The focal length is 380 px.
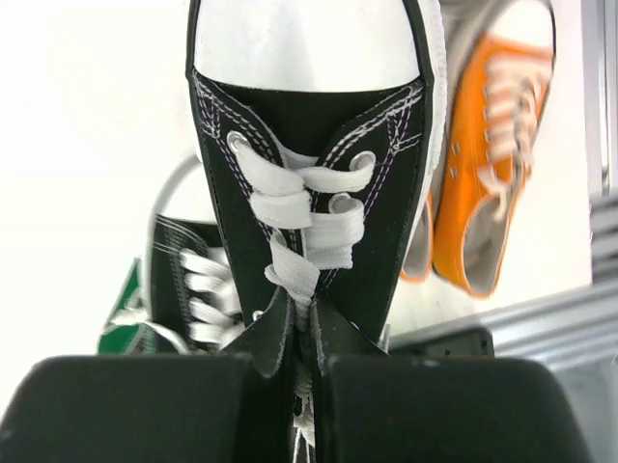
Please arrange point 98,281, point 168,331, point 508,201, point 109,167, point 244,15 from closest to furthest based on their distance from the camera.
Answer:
point 244,15
point 168,331
point 508,201
point 109,167
point 98,281

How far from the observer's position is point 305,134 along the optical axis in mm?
112

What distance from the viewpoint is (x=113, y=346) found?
0.31 m

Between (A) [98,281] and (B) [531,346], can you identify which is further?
(B) [531,346]

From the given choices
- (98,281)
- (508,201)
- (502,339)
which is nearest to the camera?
(508,201)

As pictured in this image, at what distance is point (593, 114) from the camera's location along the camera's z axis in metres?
0.36

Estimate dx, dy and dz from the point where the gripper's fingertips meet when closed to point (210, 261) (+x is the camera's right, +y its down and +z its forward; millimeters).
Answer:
(-60, -2, 96)

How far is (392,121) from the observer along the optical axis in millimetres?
111

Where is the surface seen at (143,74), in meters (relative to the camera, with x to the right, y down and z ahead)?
(-0.135, -0.130, 0.309)

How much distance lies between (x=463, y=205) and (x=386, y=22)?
0.742 feet

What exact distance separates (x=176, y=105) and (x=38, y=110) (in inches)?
4.41

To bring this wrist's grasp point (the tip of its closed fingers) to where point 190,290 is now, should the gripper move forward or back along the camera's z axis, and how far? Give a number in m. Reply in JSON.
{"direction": "forward", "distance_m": 0.100}

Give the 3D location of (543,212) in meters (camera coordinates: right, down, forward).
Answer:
(0.233, -0.020, 0.370)

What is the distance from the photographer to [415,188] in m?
0.12

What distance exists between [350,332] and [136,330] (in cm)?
27.1

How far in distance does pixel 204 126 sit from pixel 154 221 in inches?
6.03

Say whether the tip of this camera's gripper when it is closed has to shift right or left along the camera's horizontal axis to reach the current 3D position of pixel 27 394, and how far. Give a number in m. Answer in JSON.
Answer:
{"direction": "left", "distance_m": 0.022}

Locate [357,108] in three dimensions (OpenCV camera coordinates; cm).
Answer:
(1.5, -3.6, 10.9)

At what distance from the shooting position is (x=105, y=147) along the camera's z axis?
1.048ft

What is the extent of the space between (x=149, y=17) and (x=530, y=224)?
392 millimetres

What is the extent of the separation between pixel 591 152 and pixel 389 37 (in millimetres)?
375

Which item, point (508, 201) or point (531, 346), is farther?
point (531, 346)

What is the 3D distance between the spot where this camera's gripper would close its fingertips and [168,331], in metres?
0.14

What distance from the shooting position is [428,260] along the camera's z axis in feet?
0.96

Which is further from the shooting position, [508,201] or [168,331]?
[508,201]

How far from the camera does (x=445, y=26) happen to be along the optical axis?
0.32m

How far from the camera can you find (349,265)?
13.0 cm
